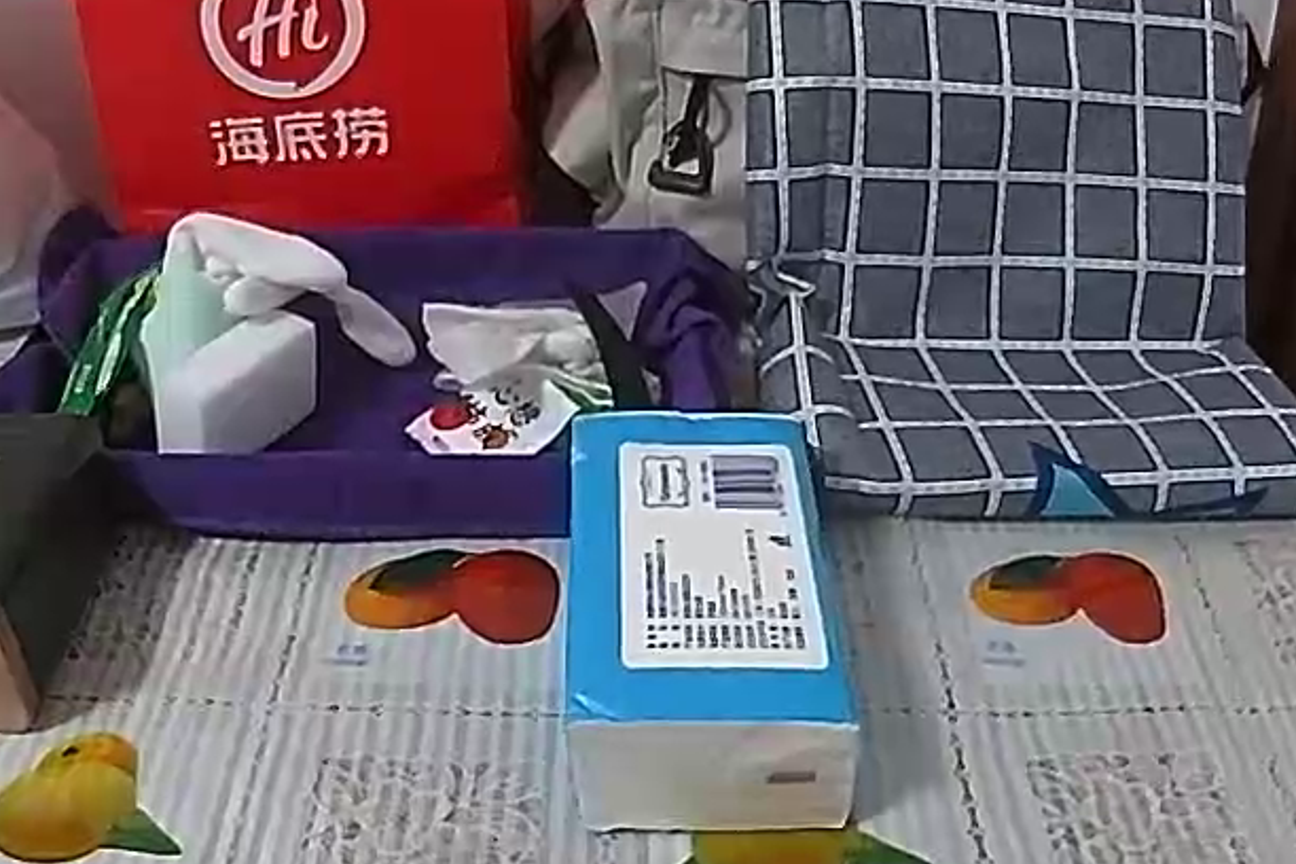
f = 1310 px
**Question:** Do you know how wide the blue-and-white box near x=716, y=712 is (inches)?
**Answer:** 3.4 in.

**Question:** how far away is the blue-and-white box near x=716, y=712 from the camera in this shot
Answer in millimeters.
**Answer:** 383 mm.

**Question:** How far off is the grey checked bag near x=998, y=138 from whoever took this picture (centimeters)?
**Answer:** 58.5 cm.

